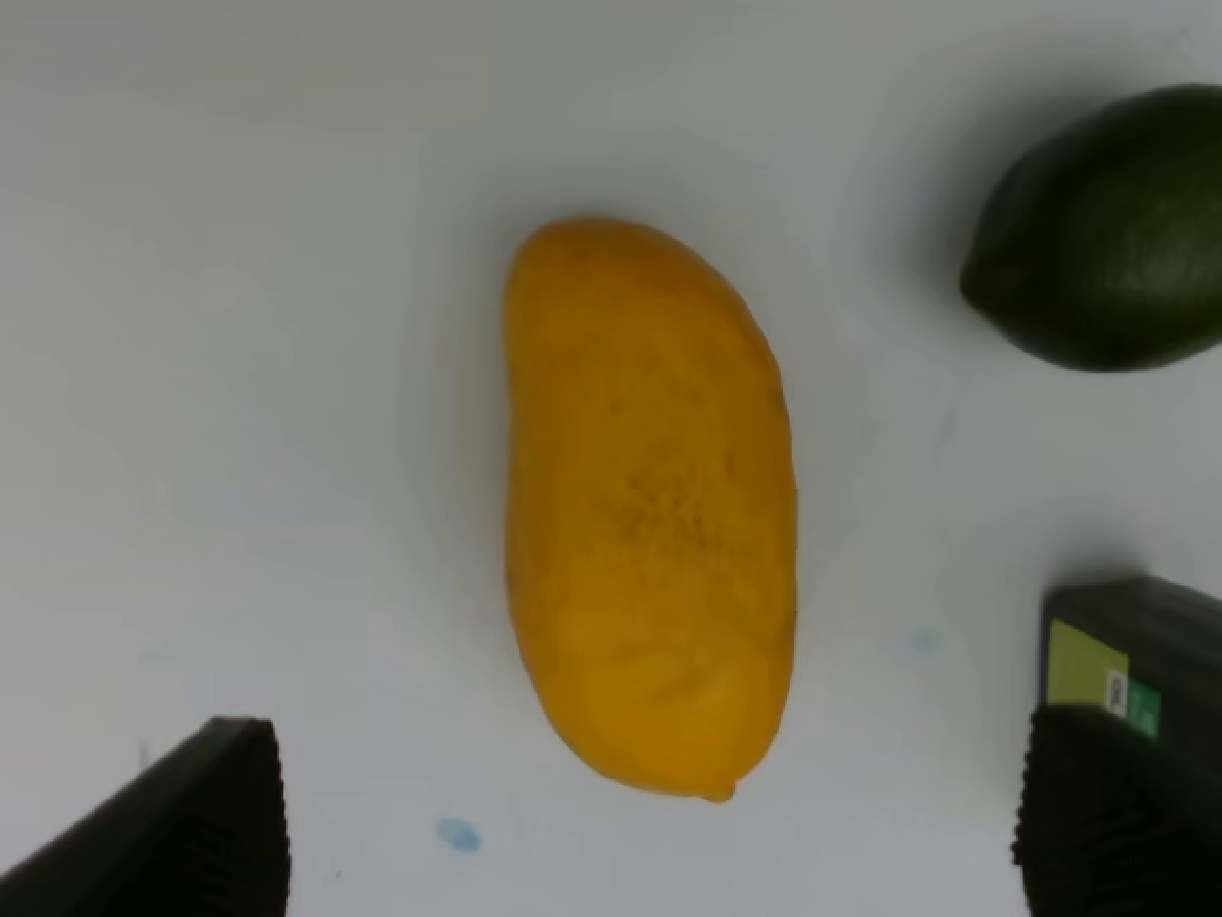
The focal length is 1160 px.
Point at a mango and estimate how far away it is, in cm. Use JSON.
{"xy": [650, 507], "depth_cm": 22.3}
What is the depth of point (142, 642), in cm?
26.0
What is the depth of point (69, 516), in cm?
25.4
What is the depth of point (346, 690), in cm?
26.9
